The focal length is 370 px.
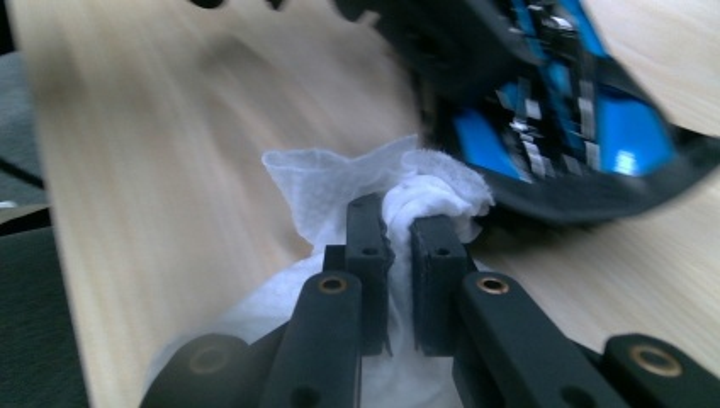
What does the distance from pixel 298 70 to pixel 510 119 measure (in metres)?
0.10

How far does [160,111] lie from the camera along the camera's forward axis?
16.3cm

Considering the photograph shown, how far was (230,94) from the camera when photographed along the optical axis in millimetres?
165

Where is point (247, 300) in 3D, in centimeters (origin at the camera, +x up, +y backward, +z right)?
(-2.6, -10.2, -3.1)

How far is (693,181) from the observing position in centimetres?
8.5

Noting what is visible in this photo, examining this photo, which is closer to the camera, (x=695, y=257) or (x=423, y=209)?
(x=423, y=209)

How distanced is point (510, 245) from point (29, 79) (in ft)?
0.78

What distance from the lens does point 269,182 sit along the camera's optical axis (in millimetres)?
137

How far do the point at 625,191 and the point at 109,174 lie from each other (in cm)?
17.3

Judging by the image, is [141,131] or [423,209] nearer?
[423,209]

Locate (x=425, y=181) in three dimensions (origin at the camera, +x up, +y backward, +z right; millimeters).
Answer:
(5, -82, 15)

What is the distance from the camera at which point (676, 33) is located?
0.16m

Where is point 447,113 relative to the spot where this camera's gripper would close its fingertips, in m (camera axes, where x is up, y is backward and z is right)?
(0.035, 0.005, 0.017)

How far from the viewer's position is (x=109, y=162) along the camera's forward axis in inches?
5.90

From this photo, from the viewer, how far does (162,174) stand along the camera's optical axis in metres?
0.14

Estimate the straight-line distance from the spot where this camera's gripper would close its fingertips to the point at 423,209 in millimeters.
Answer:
32

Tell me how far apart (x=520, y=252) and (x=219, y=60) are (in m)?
0.16

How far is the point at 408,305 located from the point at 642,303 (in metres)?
0.07

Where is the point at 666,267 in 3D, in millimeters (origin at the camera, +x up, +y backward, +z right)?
(-18, -107, 90)

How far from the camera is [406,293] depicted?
0.269 feet

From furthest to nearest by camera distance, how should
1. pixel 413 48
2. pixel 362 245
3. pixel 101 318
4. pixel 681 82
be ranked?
pixel 681 82 > pixel 101 318 > pixel 413 48 > pixel 362 245

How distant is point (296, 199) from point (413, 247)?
4.0 cm

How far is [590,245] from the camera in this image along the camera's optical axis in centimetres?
11.2

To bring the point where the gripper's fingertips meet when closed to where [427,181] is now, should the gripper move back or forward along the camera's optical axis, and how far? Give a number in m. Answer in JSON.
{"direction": "back", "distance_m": 0.030}

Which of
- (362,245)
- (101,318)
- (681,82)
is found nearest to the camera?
(362,245)

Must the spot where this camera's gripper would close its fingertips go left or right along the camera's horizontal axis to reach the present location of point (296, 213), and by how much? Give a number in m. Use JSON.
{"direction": "left", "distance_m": 0.027}
